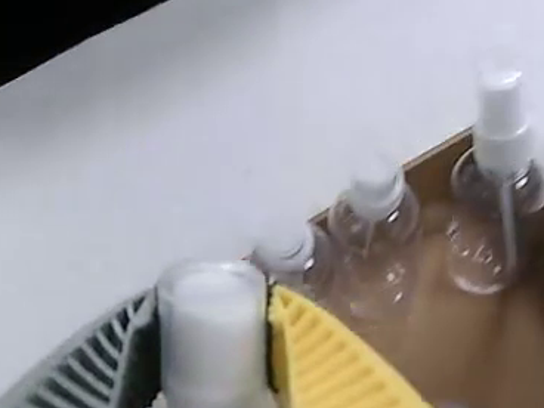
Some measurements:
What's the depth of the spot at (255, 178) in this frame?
Approx. 0.422 m.
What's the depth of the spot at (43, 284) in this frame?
Approx. 0.428 m.
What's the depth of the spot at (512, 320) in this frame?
Approx. 0.342 m.
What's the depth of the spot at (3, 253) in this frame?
Approx. 0.447 m.
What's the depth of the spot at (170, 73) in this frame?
Approx. 0.473 m.
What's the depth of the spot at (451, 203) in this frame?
Approx. 0.372 m.
